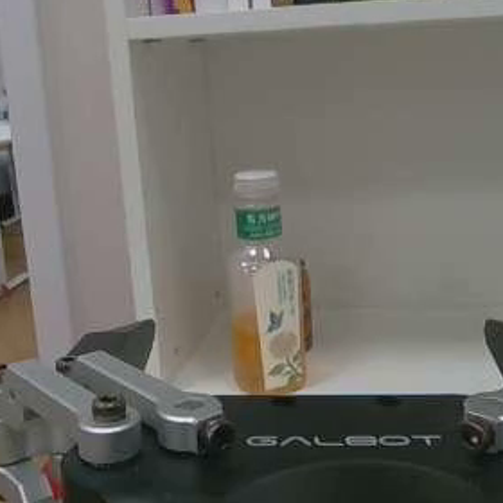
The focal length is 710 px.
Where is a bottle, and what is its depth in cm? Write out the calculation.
Position in the image: (264, 282)
Edge pixels: (228, 284), (300, 280)
Apparent size = √((300 − 228)² + (284 − 280)²) = 72 px
True size ≈ 6.5 cm
Distance = focal length × true size / apparent size = 710 × 6.5 / 72 = 64.1 cm
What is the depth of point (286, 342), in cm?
63.9
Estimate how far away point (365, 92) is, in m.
0.81
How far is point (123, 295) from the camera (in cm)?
91.3
